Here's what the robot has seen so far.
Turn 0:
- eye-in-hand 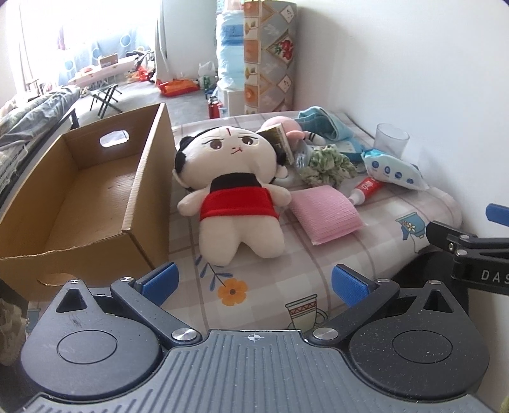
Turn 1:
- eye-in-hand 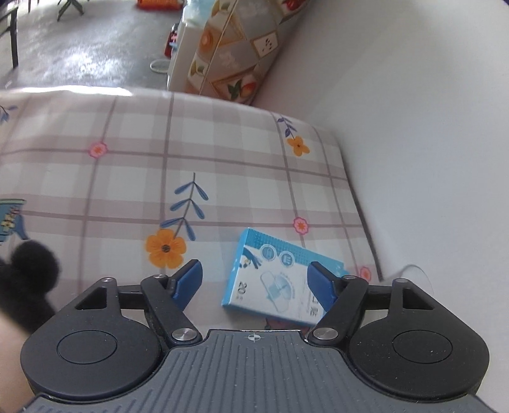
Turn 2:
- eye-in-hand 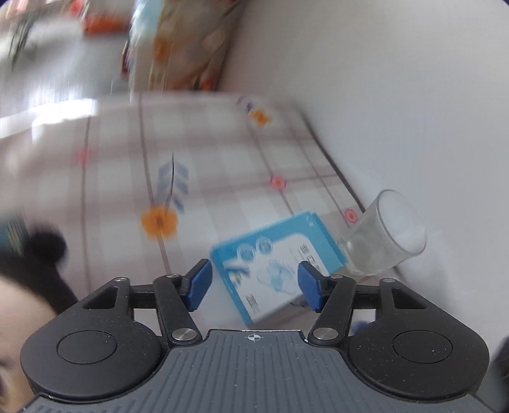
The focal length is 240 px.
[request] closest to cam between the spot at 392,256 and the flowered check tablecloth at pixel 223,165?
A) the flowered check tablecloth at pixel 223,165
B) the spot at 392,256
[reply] B) the spot at 392,256
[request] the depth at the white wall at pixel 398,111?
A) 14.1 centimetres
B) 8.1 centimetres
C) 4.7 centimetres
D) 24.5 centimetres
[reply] D) 24.5 centimetres
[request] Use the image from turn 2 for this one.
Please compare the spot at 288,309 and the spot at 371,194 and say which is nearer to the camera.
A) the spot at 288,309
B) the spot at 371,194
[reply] A) the spot at 288,309
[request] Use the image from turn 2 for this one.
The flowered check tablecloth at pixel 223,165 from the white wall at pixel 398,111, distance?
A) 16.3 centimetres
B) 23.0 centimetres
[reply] B) 23.0 centimetres
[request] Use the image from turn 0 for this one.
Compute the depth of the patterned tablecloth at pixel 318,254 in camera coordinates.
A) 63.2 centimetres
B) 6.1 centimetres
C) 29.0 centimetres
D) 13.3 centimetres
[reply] C) 29.0 centimetres
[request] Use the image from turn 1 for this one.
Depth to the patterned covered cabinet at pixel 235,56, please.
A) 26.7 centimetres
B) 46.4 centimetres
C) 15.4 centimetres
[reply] B) 46.4 centimetres
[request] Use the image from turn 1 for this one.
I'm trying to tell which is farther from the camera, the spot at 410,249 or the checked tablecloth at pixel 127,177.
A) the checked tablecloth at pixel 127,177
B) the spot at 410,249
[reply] B) the spot at 410,249
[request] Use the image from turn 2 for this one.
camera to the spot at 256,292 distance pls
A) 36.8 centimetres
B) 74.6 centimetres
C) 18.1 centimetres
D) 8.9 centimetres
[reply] C) 18.1 centimetres
